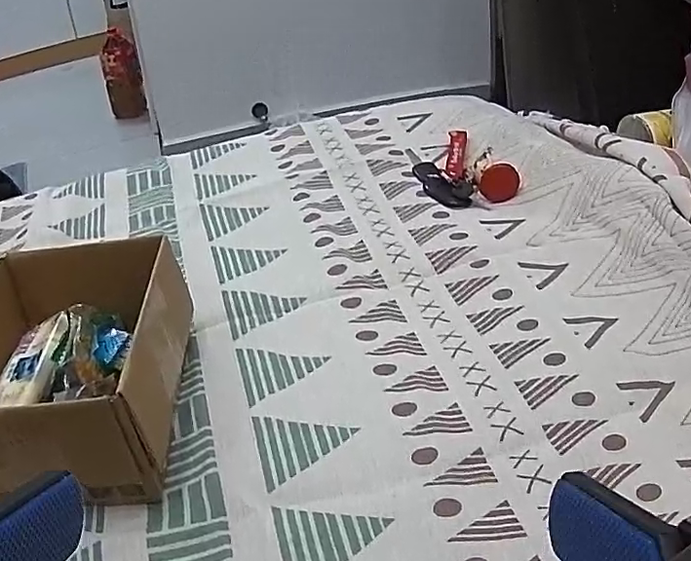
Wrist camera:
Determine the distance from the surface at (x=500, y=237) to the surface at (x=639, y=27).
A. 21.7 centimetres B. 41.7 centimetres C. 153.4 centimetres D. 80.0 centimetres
B
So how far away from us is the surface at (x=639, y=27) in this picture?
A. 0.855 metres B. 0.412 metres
A
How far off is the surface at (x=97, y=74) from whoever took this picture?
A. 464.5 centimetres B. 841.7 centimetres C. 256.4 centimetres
C
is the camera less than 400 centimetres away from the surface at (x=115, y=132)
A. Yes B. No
A
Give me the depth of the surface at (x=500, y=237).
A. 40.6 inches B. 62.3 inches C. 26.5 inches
C
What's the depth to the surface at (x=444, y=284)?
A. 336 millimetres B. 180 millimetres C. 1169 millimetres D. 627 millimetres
D
